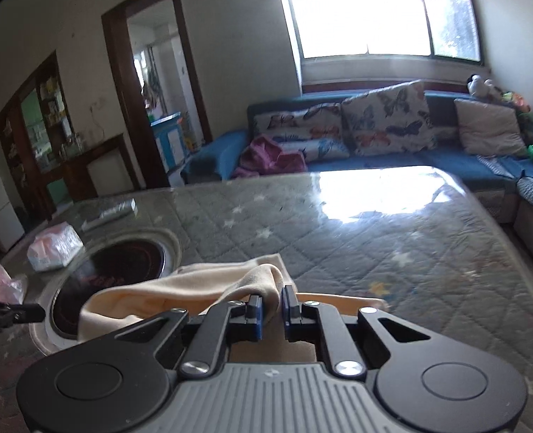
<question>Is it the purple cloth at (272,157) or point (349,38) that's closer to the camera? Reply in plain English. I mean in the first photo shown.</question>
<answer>Closer: the purple cloth at (272,157)</answer>
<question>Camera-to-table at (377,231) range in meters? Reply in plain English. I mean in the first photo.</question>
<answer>Looks like 0.34 meters.</answer>
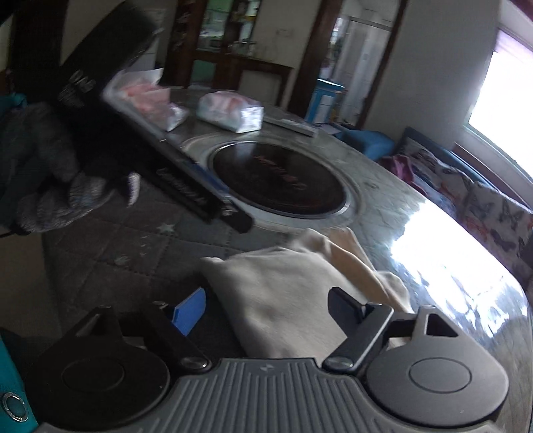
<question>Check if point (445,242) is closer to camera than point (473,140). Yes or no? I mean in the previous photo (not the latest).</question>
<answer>yes</answer>
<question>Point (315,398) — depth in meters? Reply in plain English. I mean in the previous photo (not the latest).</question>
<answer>0.05 meters.</answer>
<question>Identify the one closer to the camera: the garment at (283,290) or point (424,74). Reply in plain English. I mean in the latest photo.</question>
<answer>The garment at (283,290) is nearer the lens.</answer>
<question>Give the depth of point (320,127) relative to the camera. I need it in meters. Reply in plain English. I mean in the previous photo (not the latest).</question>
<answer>Roughly 1.67 meters from the viewpoint.</answer>
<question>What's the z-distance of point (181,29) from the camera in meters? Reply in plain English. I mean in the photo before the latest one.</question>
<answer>I'd estimate 1.68 meters.</answer>
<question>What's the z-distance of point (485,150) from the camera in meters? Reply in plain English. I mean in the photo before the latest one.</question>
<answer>Point (485,150) sits about 1.29 meters away.</answer>
